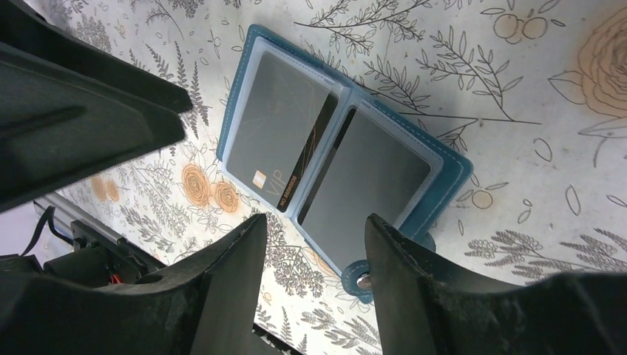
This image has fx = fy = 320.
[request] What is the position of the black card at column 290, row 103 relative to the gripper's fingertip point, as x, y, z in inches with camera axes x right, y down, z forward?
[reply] (-0.6, -2.5, 1.5)
